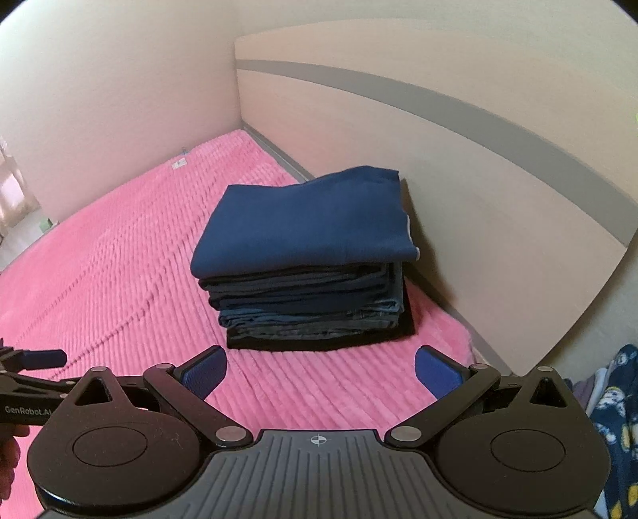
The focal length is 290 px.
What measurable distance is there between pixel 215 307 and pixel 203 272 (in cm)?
7.6

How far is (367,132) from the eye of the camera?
569mm

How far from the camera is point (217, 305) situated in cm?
50.8

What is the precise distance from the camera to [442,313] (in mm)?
506

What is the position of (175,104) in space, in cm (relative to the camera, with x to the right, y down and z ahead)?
(-66.5, -77.2, 112.7)

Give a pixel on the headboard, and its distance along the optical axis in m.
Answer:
[458, 168], 0.400 m

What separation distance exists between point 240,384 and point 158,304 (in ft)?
0.994

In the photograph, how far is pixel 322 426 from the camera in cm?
40.3

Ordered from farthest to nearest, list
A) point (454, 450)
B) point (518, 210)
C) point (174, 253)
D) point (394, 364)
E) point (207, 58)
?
point (207, 58) → point (174, 253) → point (394, 364) → point (518, 210) → point (454, 450)

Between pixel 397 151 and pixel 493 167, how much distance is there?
0.687 ft

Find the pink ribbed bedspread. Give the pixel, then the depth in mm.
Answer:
[119,279], 692 mm

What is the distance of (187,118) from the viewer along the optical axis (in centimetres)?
120.7

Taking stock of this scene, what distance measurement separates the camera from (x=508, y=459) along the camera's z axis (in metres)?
0.041

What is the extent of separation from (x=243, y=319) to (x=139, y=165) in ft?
3.821

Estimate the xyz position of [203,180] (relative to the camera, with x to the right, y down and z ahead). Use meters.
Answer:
(-0.419, -0.327, 1.014)

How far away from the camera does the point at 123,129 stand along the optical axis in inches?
41.02

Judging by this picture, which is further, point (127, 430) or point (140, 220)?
point (140, 220)

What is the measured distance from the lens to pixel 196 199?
3.007 feet

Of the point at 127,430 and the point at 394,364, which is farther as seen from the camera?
the point at 394,364
